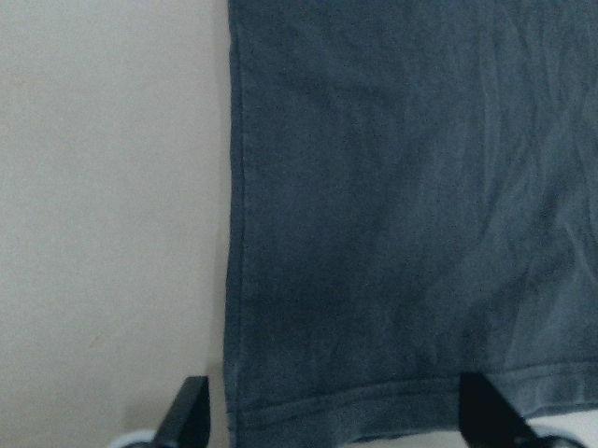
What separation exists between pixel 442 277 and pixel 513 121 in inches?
4.17

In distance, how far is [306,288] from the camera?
0.647ft

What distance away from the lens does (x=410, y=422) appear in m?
0.201

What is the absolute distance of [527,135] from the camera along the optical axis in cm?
25.2

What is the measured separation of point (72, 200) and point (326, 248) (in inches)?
4.31

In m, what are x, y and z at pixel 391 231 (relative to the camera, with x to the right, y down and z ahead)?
(0.045, 0.002, 0.214)

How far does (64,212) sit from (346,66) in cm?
14.9

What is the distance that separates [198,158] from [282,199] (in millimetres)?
42

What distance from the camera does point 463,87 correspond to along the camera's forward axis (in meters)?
0.244

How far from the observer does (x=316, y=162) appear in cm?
21.1

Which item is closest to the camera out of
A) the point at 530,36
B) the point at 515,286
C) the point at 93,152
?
the point at 93,152

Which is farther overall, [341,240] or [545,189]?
[545,189]

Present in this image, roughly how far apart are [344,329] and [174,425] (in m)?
0.103

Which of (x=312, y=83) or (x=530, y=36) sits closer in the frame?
(x=312, y=83)

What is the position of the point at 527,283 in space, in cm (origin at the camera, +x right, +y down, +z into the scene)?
(12.2, 3.1, 23.3)

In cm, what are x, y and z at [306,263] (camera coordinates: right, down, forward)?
(0.3, 1.7, 19.8)

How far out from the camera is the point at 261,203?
0.199 meters

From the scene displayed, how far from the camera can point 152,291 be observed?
177mm

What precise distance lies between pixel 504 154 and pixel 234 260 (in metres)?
0.164

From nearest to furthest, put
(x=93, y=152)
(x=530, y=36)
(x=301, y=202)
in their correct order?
(x=93, y=152), (x=301, y=202), (x=530, y=36)

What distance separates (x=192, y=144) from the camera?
19.2cm

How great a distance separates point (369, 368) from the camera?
0.660 ft

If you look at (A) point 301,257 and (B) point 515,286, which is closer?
(A) point 301,257
